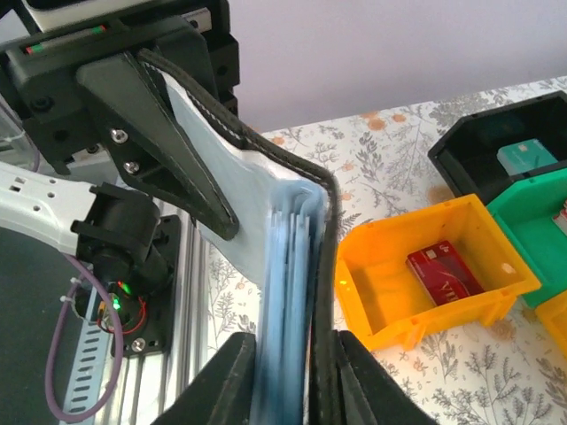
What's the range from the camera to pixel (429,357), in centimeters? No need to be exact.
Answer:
About 39 centimeters
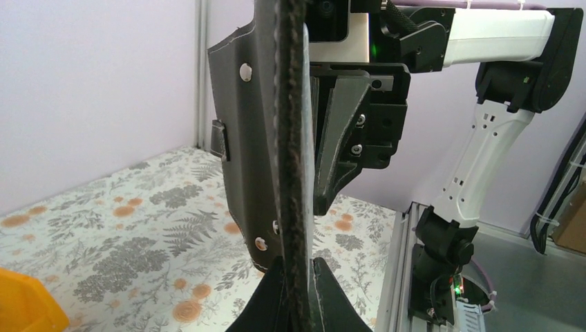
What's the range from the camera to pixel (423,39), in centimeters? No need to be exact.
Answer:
About 26 centimeters
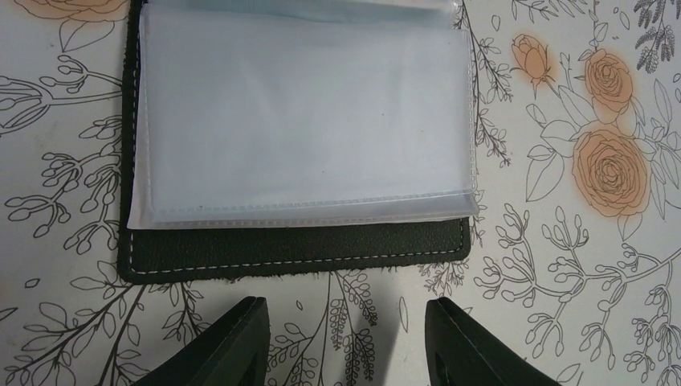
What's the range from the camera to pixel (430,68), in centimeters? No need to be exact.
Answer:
About 13 centimeters
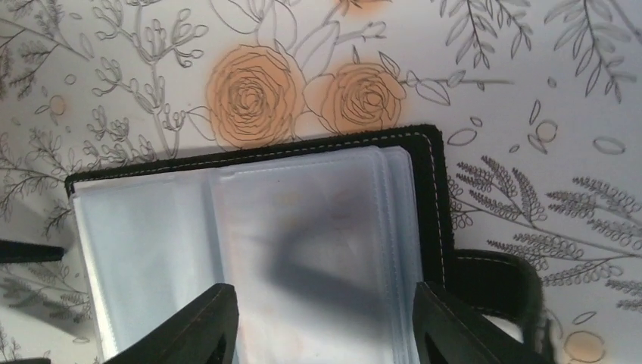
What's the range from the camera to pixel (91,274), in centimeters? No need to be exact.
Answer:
About 14 centimeters
